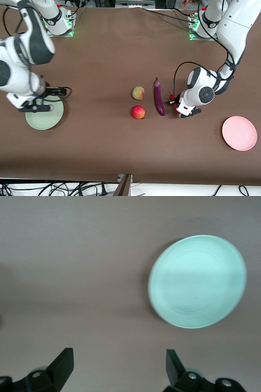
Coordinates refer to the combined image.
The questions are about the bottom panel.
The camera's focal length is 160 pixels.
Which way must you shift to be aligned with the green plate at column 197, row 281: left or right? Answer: right
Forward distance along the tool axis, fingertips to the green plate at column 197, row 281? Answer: ~23.2 cm
